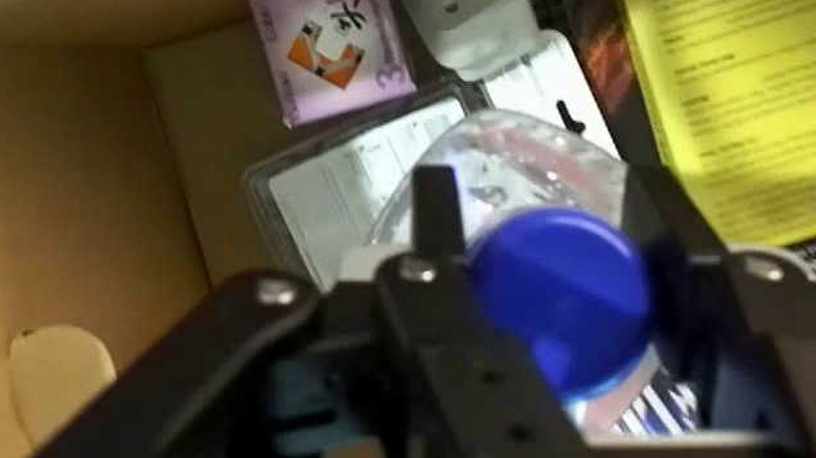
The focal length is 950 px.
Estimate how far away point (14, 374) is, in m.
0.292
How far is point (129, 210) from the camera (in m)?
0.423
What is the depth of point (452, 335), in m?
0.107
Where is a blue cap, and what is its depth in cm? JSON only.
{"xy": [557, 273], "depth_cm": 14.5}
